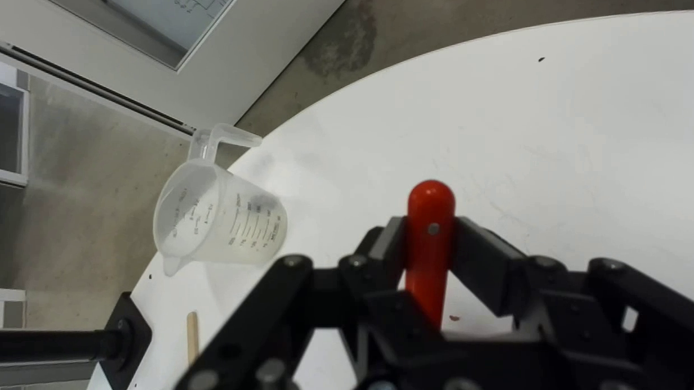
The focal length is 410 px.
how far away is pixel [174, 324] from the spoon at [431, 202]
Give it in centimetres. Around 38 cm.
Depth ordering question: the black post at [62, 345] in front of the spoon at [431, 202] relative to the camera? No.
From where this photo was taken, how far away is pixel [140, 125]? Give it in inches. Pixel [140, 125] sits about 86 in away.
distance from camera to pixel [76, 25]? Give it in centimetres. Estimated at 113 cm.
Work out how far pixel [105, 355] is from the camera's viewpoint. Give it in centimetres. 46 cm, roughly.
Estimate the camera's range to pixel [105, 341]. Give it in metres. Around 0.45 m.
